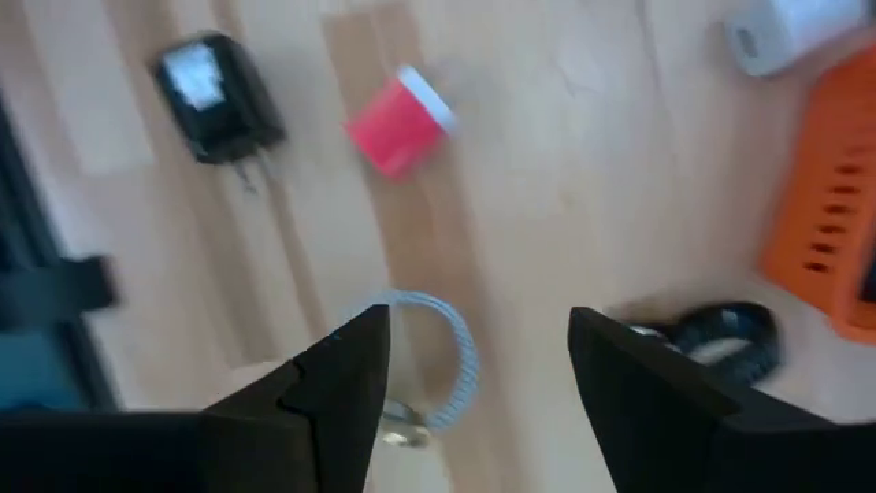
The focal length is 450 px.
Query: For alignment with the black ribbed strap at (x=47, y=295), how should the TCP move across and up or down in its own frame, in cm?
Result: 18.4 to the left and 3.2 down
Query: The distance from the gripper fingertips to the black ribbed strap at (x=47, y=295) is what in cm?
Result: 20.2
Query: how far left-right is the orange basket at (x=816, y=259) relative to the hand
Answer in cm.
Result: 12.7 to the right
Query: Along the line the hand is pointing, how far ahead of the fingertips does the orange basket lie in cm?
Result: 5.4
